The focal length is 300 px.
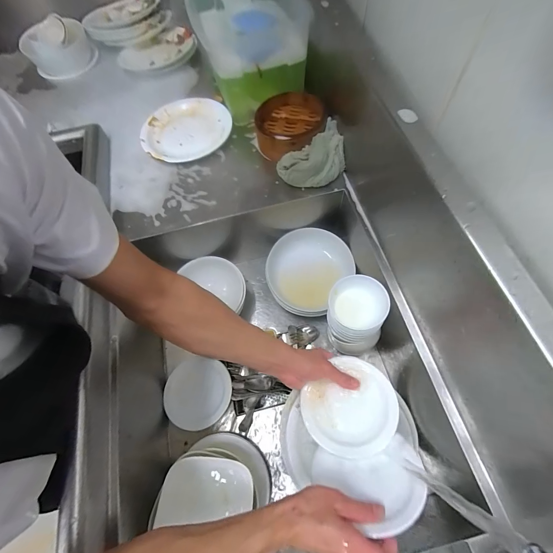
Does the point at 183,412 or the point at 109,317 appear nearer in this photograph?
the point at 109,317

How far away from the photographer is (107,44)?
0.921 meters

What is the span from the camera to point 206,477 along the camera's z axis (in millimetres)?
495

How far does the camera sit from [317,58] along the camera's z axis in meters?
0.663

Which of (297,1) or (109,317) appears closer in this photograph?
(109,317)

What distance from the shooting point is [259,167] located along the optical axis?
27.32 inches

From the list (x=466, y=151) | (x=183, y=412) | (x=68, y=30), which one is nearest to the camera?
(x=466, y=151)

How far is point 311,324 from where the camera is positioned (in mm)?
702

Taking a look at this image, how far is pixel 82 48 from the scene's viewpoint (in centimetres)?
90.3

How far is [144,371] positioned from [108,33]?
1.025m

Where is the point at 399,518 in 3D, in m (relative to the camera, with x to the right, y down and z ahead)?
(0.149, 0.294, 0.358)

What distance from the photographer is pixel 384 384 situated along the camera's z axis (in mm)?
492

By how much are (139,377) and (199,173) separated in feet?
1.598

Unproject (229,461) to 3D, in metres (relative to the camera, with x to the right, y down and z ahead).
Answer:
(-0.082, 0.321, 0.511)

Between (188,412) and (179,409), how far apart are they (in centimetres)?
2.1

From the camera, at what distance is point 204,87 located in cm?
86.9

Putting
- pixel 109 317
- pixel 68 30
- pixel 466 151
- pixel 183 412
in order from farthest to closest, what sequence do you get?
pixel 68 30
pixel 183 412
pixel 109 317
pixel 466 151

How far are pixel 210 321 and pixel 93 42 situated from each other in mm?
1051

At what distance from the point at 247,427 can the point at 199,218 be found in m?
0.465

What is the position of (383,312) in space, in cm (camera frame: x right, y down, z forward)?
(19.4, 6.5, 53.5)

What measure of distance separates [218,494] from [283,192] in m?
0.578

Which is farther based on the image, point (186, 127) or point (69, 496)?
point (186, 127)

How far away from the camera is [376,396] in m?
0.486
